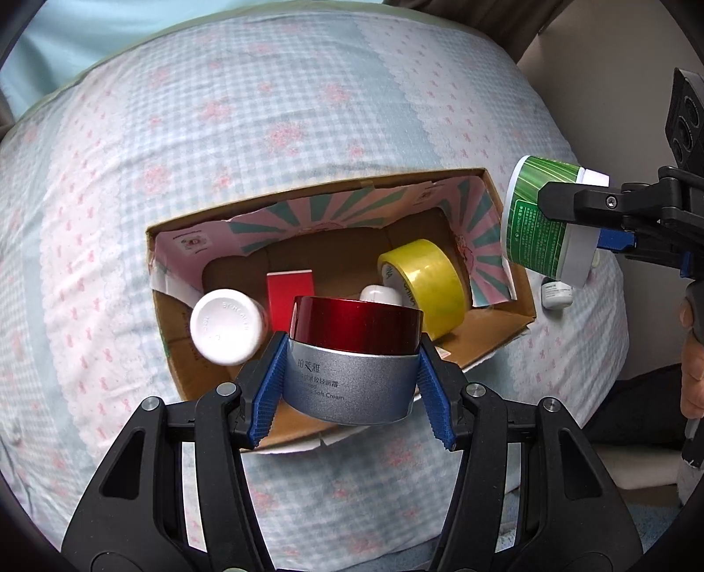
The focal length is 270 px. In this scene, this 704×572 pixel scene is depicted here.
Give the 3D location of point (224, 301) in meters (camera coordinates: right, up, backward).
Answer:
(-0.080, -0.020, -0.155)

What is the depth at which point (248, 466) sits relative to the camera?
220mm

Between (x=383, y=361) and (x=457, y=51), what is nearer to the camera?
(x=383, y=361)

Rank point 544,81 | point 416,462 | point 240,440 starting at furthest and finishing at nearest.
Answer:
point 544,81, point 416,462, point 240,440

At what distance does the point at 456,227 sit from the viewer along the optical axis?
31.2 cm

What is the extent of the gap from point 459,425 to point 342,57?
0.483m

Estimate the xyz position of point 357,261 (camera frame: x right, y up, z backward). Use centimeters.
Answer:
(0.6, 0.9, -29.1)

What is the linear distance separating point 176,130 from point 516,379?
0.580 metres

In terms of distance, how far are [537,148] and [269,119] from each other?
50.7 centimetres

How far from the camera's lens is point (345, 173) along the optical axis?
307 millimetres

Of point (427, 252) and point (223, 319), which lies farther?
point (427, 252)

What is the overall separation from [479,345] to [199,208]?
31.6 centimetres

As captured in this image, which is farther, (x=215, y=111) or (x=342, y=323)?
(x=215, y=111)

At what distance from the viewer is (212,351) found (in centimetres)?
14.7

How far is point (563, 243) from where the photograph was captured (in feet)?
0.337

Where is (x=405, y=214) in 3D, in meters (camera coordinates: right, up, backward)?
(0.060, 0.062, -0.296)

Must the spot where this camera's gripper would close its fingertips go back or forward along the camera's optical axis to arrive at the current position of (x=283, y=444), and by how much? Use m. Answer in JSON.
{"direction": "forward", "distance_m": 0.029}

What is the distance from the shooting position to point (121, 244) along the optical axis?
0.749ft

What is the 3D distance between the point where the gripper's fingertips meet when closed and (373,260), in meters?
0.173

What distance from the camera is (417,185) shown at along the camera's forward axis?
0.751 ft

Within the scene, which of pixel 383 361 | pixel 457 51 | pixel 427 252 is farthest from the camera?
pixel 457 51

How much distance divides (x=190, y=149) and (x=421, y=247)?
0.291 m

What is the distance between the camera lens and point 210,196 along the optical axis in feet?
0.866

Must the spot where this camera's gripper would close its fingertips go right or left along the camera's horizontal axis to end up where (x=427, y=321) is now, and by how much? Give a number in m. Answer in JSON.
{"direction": "right", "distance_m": 0.061}

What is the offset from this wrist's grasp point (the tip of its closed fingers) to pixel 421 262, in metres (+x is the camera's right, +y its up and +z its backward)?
(0.057, 0.041, -0.087)

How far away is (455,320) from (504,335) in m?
0.053

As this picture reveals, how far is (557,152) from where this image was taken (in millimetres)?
439
